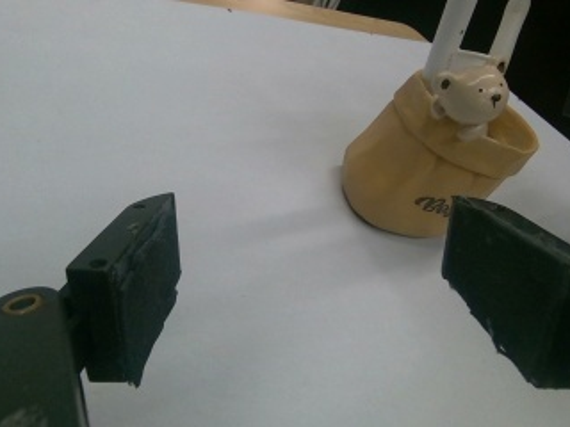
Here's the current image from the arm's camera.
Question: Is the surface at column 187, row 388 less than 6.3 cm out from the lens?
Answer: No.

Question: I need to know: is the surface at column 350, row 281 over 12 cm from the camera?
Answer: Yes.

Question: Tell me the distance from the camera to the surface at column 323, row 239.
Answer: 21.3 cm.

